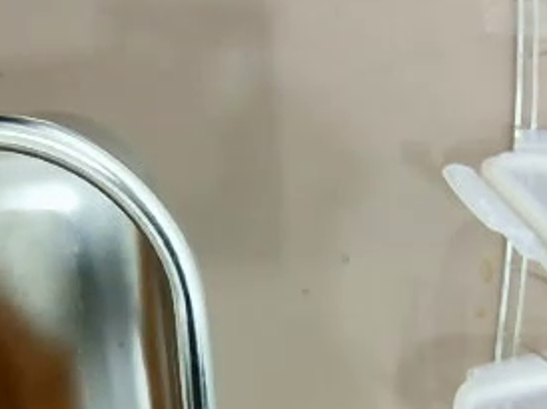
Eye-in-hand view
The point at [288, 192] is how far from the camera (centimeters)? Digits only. 36.2
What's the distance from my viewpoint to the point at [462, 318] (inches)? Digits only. 15.0
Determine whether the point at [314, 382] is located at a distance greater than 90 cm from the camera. No.
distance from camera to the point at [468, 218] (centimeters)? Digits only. 37.5
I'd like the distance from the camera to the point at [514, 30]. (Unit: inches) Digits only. 14.3
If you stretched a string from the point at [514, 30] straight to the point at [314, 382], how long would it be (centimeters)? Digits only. 21.4
